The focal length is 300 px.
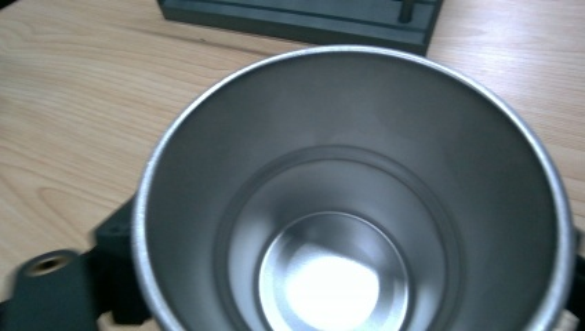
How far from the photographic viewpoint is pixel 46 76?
245mm

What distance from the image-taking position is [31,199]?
0.567ft

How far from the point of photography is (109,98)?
0.217m

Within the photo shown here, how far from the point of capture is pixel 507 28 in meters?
0.210

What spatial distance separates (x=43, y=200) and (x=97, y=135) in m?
0.050

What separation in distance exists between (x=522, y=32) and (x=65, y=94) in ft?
1.097

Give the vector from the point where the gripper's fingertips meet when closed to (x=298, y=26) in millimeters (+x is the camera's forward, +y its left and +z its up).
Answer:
(107, 4, 108)

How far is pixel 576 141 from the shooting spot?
0.495ft

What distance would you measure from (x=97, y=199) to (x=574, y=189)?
24.1cm

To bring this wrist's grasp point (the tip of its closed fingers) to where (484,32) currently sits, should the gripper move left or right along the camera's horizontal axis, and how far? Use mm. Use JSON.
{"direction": "right", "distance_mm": 128}

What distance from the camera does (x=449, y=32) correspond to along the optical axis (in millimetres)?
215

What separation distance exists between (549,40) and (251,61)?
0.664 ft

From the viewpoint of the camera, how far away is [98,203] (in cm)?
16.5

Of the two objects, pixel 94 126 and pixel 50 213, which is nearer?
pixel 50 213

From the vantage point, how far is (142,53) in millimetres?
247

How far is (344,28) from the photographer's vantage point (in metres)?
0.208

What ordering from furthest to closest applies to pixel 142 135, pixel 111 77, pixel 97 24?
pixel 97 24
pixel 111 77
pixel 142 135

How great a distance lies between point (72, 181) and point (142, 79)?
0.091m

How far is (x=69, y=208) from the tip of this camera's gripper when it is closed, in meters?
0.143

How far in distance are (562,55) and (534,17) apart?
0.045 m

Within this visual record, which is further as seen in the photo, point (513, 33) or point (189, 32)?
point (189, 32)

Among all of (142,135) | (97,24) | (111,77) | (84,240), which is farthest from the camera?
(97,24)

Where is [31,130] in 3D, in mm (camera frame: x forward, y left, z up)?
(207, 182, 24)

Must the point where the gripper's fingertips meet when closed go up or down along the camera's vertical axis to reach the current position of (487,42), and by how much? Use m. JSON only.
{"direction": "up", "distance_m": 0.091}

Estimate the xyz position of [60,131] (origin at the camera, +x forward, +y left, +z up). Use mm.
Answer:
(203, 158, 23)

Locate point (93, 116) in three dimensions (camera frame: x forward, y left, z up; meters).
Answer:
(0.208, 0.139, 0.034)

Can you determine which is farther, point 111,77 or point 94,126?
point 111,77
